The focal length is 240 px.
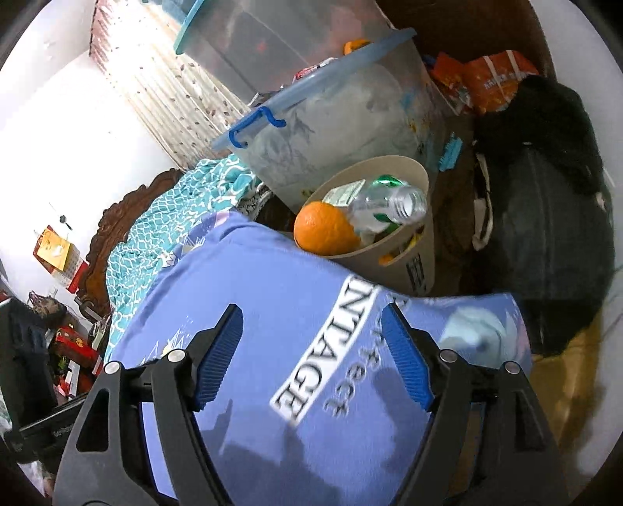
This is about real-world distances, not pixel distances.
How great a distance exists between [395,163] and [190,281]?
47.4 centimetres

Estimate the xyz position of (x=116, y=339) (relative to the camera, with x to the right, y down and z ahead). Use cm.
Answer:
(-83.2, 37.8, 72.6)

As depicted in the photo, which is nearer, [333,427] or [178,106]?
[333,427]

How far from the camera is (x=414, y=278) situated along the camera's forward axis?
32.6 cm

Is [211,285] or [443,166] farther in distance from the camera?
[443,166]

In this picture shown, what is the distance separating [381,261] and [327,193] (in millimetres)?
159

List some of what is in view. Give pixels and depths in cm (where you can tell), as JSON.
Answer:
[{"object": "beige bin", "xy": [421, 234], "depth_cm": 28.5}, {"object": "orange bag", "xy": [495, 82]}, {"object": "clear plastic bottle", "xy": [386, 206]}]

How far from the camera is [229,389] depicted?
0.21 meters

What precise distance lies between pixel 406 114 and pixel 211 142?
168.4 cm

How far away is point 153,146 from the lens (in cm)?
200.8

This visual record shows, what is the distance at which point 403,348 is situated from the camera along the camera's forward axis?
88 millimetres

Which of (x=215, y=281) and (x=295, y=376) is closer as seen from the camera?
(x=295, y=376)

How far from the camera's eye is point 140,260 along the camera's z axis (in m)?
1.54

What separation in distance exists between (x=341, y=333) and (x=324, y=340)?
1.6 cm

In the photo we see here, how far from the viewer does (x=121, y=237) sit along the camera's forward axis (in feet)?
5.96

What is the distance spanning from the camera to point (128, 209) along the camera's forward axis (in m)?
1.87

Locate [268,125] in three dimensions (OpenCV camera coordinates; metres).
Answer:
(-0.083, -0.243, 0.415)

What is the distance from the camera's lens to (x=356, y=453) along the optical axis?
0.11 metres
